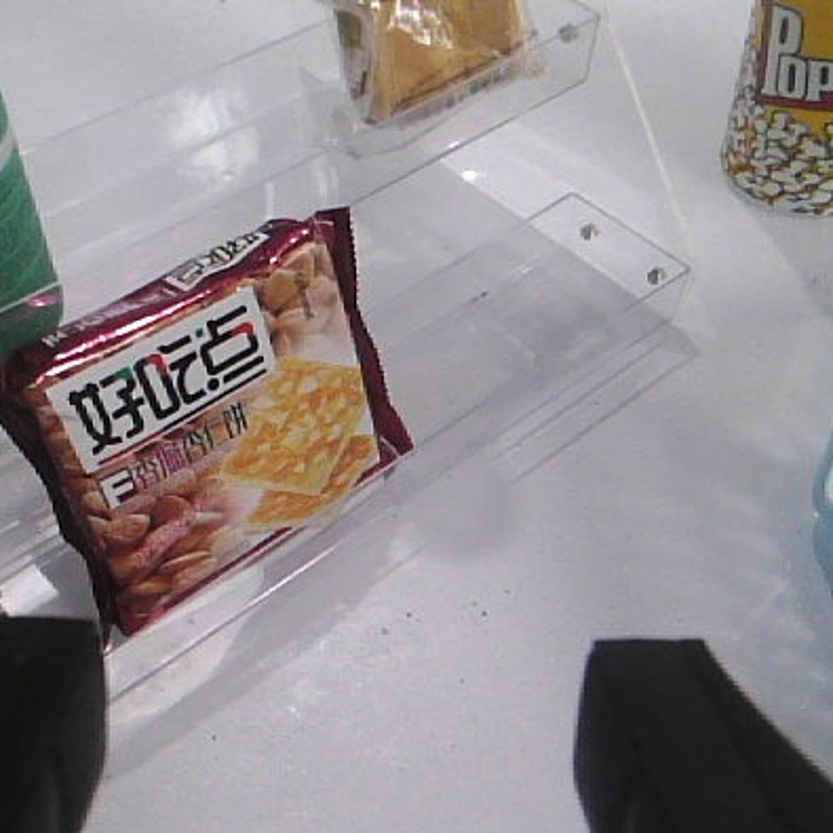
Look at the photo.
width of the maroon-edged cracker packet at (203, 416)?
Answer: 0.134 meters
Which sits closer to the camera, the maroon-edged cracker packet at (203, 416) or the popcorn cup at (827, 64), in this frame?
Answer: The maroon-edged cracker packet
how far away is the popcorn cup at (827, 64) from the maroon-edged cracker packet at (203, 416)
Answer: 0.351 meters
